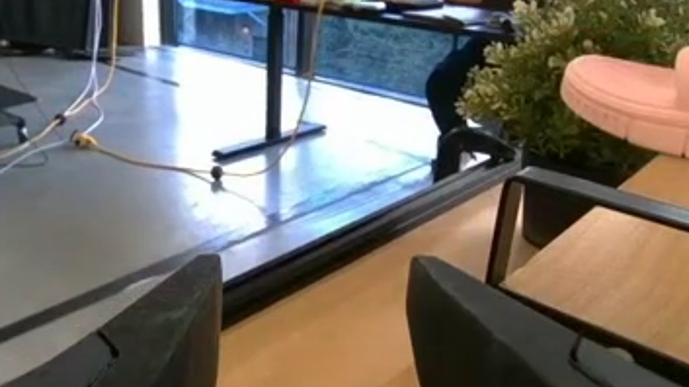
[request] what is distance of the spot at pixel [502, 94] to the camera
In meters, please. Reply in plain English.
[reply] The depth of the spot at pixel [502, 94] is 0.51 meters.
[request] nearer the camera? the spot at pixel [352, 270] or the spot at pixel [488, 184]
Reply in plain English.
[reply] Looking at the spot at pixel [352, 270] and the spot at pixel [488, 184], the camera sits closer to the spot at pixel [352, 270].
[request] Which is farther away in this picture, the spot at pixel [67, 194] or the spot at pixel [231, 120]? Reply in plain English.
[reply] When the spot at pixel [67, 194] and the spot at pixel [231, 120] are compared by camera distance, the farther is the spot at pixel [231, 120].
[request] Tell me the distance from the camera to the spot at pixel [395, 45]. In meters, please. Reply in plain English.
[reply] The spot at pixel [395, 45] has a depth from the camera of 3.73 meters.
[request] The spot at pixel [202, 57] is how far from the camera in meters? Reply in plain English.
[reply] The depth at the spot at pixel [202, 57] is 4.80 meters.
